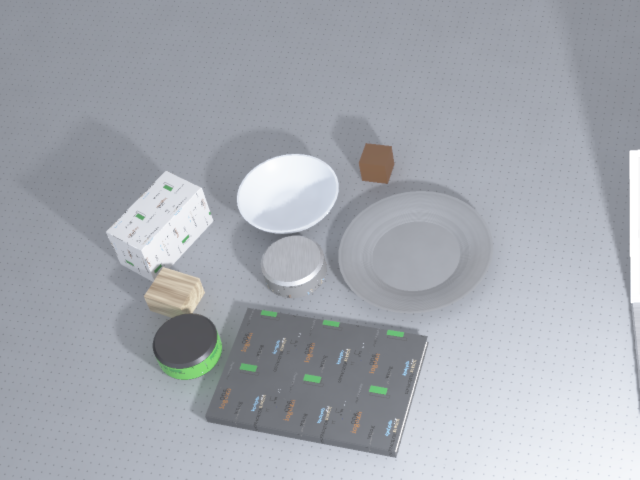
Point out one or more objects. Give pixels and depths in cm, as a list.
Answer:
- block (174, 293): 158.0 cm
- plate (415, 252): 159.7 cm

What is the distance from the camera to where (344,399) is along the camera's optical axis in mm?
1458

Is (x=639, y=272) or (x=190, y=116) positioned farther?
(x=190, y=116)

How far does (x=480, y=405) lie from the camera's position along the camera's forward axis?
4.727 feet

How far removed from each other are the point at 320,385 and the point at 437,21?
68.7 cm

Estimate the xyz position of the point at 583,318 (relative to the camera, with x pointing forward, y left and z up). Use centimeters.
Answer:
(149.6, -32.9, -9.8)

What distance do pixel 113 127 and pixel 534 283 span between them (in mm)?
706

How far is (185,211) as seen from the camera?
162.8 centimetres

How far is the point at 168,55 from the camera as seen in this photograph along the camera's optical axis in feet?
6.337

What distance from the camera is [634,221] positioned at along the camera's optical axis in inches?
57.09

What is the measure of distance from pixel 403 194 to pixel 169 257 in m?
0.333

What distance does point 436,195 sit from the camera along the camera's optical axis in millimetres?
1638

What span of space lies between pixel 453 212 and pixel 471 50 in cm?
33.2

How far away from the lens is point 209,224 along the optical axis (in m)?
1.687

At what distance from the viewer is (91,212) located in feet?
5.709

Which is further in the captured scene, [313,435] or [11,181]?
[11,181]

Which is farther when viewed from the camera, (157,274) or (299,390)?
(157,274)

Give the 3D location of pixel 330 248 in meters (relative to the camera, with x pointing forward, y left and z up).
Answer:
(1.629, -0.014, -0.012)
